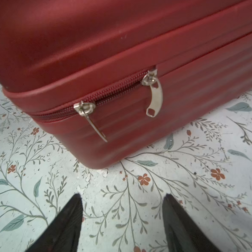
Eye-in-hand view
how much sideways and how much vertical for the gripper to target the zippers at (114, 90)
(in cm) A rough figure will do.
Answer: left: 1 cm / up: 6 cm
